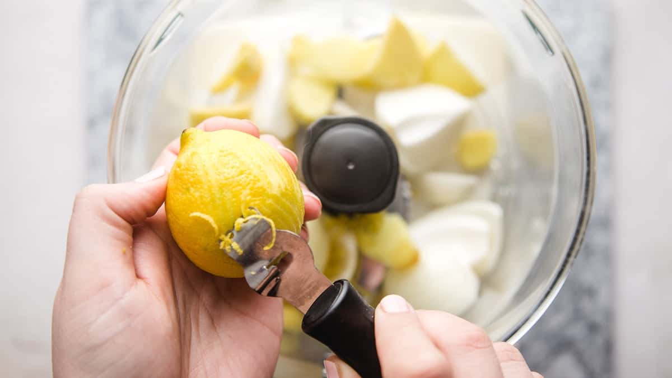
the black plastic lid distance from lens - 343 millimeters
the black plastic lid_width - 44 millimeters
